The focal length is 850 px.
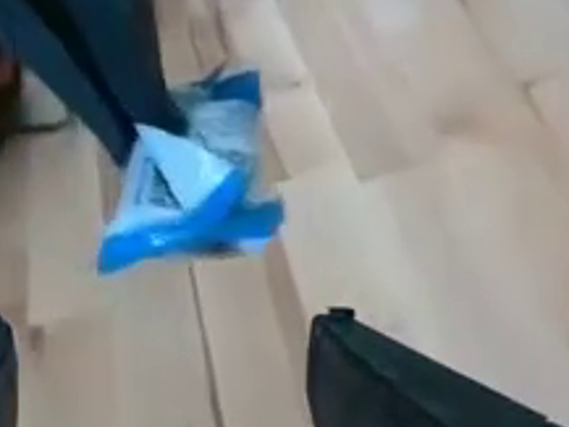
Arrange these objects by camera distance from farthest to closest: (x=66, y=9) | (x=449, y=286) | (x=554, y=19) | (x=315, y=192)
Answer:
(x=554, y=19) > (x=315, y=192) > (x=449, y=286) > (x=66, y=9)

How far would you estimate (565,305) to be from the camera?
35.6 cm

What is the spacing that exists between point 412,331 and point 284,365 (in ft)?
0.174

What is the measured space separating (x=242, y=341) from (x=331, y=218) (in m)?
0.077

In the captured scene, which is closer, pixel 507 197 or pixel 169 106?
pixel 169 106

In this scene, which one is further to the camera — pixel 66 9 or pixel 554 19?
pixel 554 19

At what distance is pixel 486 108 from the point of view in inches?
17.47

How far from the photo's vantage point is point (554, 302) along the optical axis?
0.358 m

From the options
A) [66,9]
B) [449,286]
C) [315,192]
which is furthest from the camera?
[315,192]

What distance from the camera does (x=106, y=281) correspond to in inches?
16.49

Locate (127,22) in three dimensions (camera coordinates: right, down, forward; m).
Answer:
(-0.034, -0.042, 0.181)

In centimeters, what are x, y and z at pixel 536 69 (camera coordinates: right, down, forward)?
(12.0, -7.1, 45.5)

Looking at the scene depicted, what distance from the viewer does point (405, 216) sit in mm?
407

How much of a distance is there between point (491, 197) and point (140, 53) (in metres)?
0.250

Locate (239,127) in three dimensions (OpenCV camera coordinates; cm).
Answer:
(-1.0, -1.9, 18.5)

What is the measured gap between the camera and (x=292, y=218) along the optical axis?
0.421 m

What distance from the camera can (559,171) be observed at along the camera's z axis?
0.405 metres

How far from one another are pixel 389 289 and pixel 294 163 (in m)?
0.098

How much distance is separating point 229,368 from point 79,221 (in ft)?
0.454

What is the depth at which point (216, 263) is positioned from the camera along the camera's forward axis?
412 mm

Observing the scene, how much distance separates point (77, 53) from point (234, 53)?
35.3 cm

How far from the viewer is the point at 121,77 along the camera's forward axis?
0.604 feet
